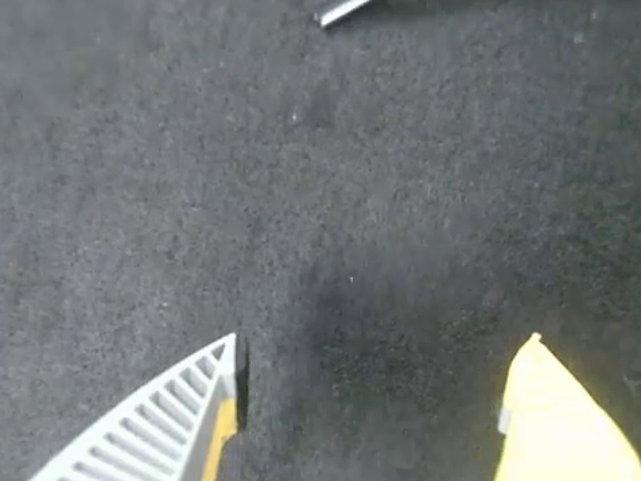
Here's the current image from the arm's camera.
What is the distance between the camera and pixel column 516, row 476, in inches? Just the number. 3.3
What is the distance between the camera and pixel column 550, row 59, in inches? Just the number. 5.9
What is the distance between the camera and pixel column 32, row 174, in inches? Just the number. 5.7
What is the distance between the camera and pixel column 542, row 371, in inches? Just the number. 4.5
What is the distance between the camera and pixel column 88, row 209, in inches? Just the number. 5.8
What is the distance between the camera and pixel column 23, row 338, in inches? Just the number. 5.8
